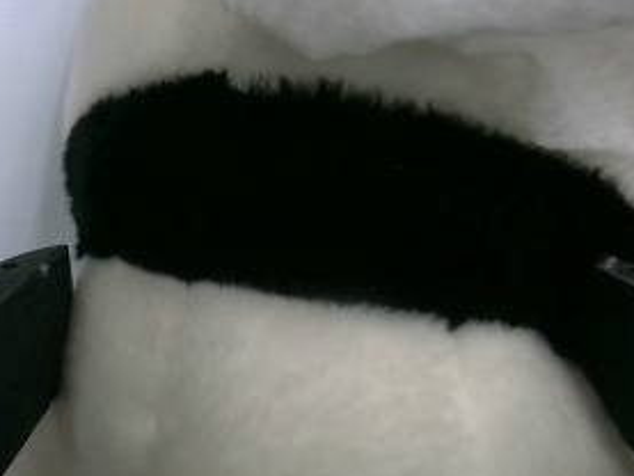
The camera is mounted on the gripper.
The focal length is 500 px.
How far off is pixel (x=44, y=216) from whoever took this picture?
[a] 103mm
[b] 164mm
[b] 164mm

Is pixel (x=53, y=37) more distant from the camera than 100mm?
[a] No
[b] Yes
[b] Yes

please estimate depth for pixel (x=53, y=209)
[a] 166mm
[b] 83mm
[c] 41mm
[a] 166mm

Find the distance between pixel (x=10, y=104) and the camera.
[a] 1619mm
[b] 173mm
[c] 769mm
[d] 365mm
[b] 173mm

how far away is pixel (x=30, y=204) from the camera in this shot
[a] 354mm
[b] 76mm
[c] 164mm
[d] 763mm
[c] 164mm

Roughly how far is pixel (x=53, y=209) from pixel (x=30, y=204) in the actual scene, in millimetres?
8mm

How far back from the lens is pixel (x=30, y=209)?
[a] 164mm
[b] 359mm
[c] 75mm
[a] 164mm

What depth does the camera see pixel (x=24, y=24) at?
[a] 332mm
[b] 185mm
[b] 185mm

